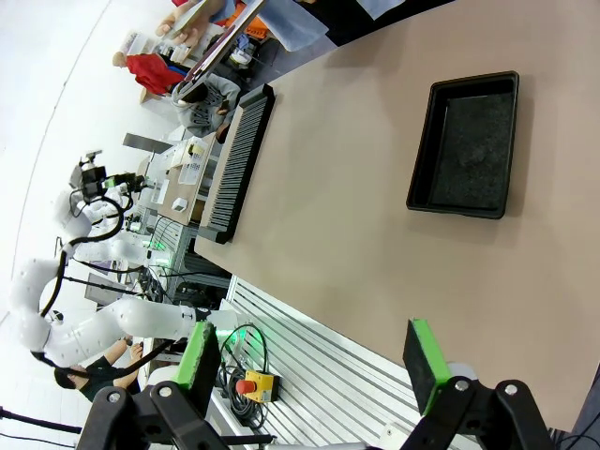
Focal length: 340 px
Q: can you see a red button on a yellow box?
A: yes, there's a red button on a yellow box near the cables.
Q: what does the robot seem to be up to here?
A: it seems to be getting ready for some tabletop handling, but it isn't holding anything yet.
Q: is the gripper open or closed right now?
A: open
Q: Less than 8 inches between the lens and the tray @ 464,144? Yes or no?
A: No
